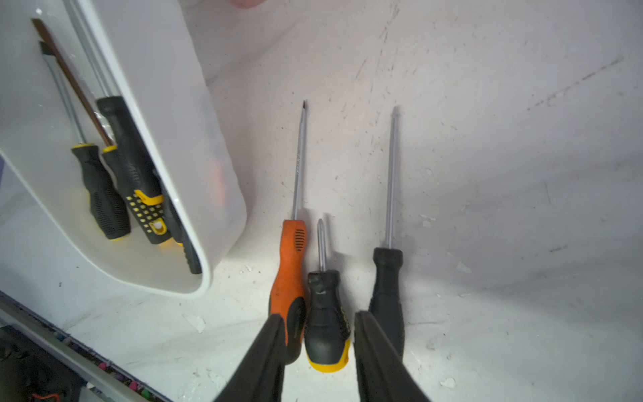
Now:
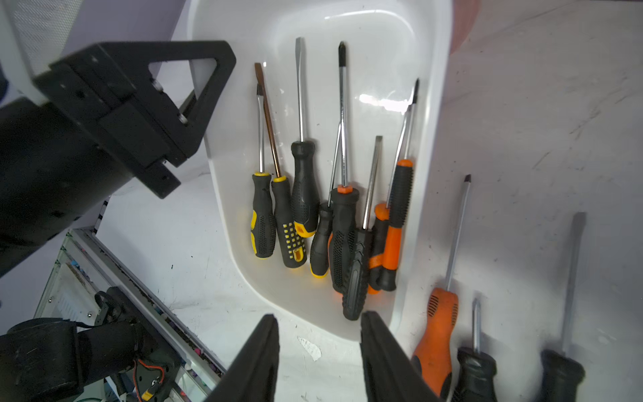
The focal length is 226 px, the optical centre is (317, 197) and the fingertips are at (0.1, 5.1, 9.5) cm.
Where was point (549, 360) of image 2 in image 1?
[376, 255]
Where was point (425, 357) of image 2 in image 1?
[274, 290]
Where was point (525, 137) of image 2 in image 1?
[346, 51]
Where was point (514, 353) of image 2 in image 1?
[360, 262]
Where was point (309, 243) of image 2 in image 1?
[166, 211]
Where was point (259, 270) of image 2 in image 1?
[118, 254]
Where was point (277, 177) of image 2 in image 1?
[106, 146]
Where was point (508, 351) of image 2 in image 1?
[356, 262]
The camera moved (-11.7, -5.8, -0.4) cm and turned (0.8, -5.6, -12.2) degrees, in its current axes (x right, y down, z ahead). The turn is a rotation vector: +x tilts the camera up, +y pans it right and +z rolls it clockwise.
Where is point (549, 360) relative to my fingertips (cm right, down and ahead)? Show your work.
Match in image 1: (376, 255)
Lens distortion: small
Corrected for the turn = (376, 255) rotated by (-0.8, 5.6, 12.2) degrees = (386, 274)
Disparity in x = 386 - 549 = -163 px
Pixels from centre = 386 - 317 = 69 px
Depth = (focal length · move right - pixels from centre · move ahead) / disparity = (226 · (-11.7) - 69 · (-0.4)) / (-163) = (-2644.2 - (-27.6)) / (-163) = -2616.6 / (-163) = 16.1 cm
Right of the camera ≈ 16.5 cm
Down from the camera ≈ 10.9 cm
Offset = (right, down, depth) - fingertips = (16.5, 10.9, 16.1) - (0.1, 5.1, 9.5) = (16.4, 5.8, 6.6) cm
Between the fingers? no
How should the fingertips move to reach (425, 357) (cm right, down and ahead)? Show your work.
Match in image 1: (274, 290)
Lens distortion: small
Corrected for the turn = (274, 290) rotated by (-0.8, 5.6, 12.2) degrees = (278, 283)
Disparity in x = 278 - 425 = -147 px
Pixels from centre = 278 - 317 = -39 px
Depth = (focal length · move right - pixels from centre · move ahead) / disparity = (226 · (-11.7) - (-39) · (-0.4)) / (-147) = (-2644.2 - 15.6) / (-147) = -2659.8 / (-147) = 18.1 cm
Right of the camera ≈ 8.6 cm
Down from the camera ≈ 12.0 cm
Offset = (right, down, depth) - fingertips = (8.6, 12.0, 18.1) - (0.1, 5.1, 9.5) = (8.5, 6.9, 8.6) cm
Between the fingers? no
